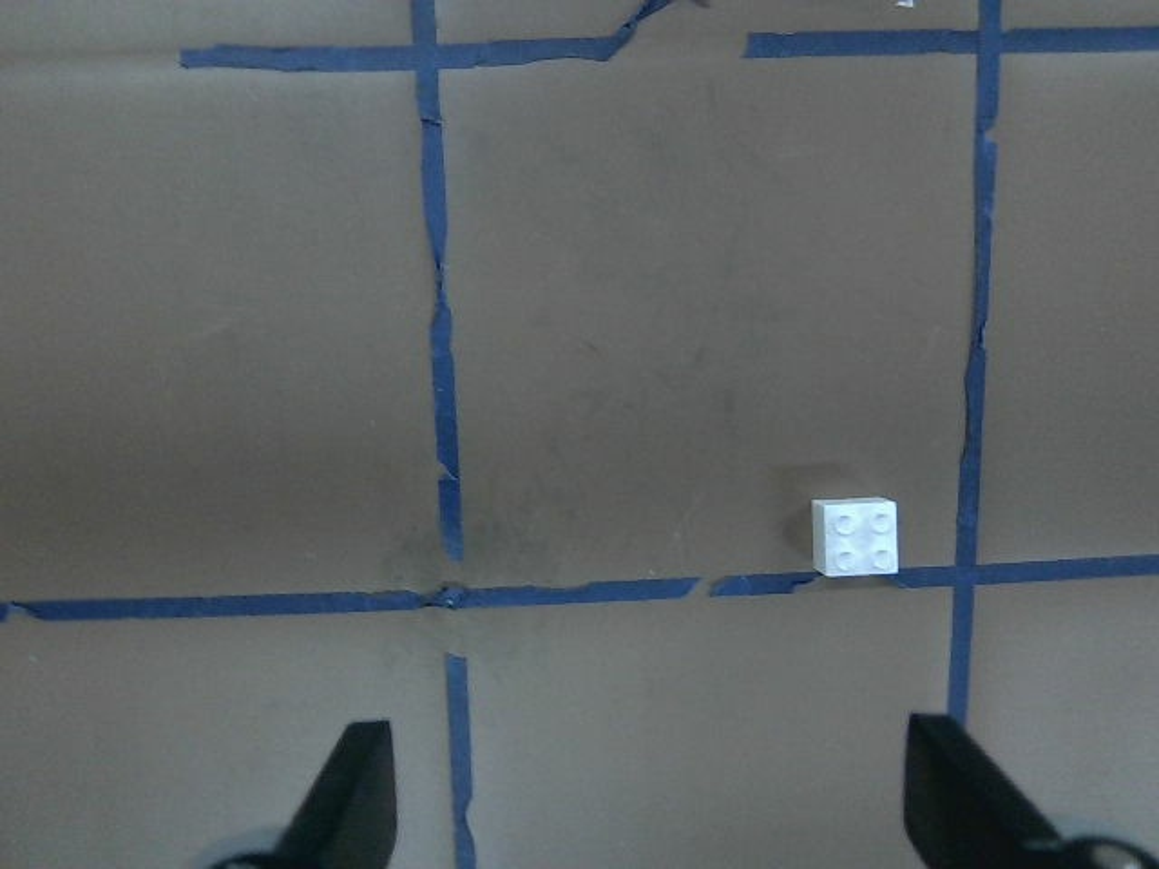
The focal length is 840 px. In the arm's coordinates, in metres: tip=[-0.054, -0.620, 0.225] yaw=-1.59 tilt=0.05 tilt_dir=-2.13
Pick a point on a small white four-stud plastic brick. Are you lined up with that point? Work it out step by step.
Small white four-stud plastic brick: pixel (855, 529)
Going straight down, the gripper lands at: (592, 506)
Error right in the image ≈ 0.114 m
Error up in the image ≈ -0.010 m
Image right, in the arm's axes = (cos(yaw), sin(yaw)) = (cos(-1.59), sin(-1.59)) = (-0.019, -1.000)
Image up, in the arm's axes = (-sin(yaw), cos(yaw)) = (1.000, -0.019)
Move = error right × image right + error up × image up = 0.114 × (-0.019, -1.000) + (-0.010) × (1.000, -0.019) = (-0.012, -0.114) m
Goal = tip + move = (-0.054, -0.620) + (-0.012, -0.114) = (-0.066, -0.734) m
Distance to move = √((-0.012)² + (-0.114)²) = 0.115 m
Lined up (within 0.02 m)? 0.115 ≥ 0.02, so no
